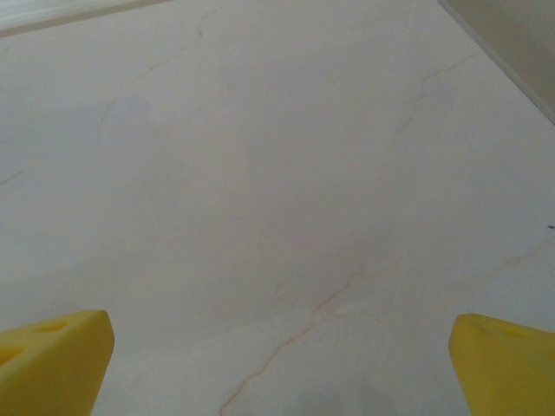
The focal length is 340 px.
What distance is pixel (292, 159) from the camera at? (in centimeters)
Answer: 25.4
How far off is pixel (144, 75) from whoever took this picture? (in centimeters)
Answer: 32.2
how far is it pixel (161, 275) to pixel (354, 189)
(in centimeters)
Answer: 14.0
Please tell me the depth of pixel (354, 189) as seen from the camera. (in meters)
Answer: 0.236
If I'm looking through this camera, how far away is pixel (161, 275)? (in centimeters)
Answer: 21.5
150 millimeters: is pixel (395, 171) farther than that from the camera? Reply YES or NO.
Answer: YES
